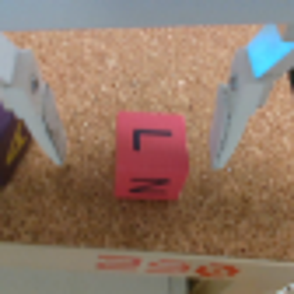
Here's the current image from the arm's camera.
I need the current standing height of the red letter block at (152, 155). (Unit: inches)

1.4 inches

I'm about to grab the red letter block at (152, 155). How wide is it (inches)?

1.3 inches

